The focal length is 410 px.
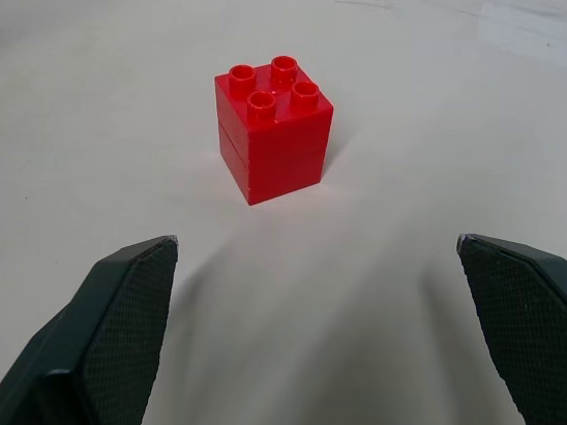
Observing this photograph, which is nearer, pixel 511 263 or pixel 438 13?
pixel 511 263

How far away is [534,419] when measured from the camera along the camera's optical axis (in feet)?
0.24

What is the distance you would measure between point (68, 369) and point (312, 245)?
0.286 feet

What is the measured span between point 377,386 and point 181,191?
8.7 cm

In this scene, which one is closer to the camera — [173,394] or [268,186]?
[173,394]

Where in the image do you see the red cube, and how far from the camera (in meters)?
(272, 128), 0.119 meters

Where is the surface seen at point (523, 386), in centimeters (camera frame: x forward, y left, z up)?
(7.7, -4.5, -3.3)

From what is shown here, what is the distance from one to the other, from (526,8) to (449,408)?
10.20 inches

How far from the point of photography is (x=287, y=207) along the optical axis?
0.467 feet

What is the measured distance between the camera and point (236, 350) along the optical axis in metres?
0.11

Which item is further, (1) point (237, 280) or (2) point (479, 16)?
(2) point (479, 16)

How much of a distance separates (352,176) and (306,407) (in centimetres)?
8.2

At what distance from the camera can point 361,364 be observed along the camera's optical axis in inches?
4.33

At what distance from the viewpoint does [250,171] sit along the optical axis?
0.420 feet

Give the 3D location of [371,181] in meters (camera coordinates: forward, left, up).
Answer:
(0.151, -0.033, 0.012)

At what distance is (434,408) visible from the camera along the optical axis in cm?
10.3

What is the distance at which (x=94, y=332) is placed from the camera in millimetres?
61

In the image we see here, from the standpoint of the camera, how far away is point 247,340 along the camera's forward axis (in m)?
0.11
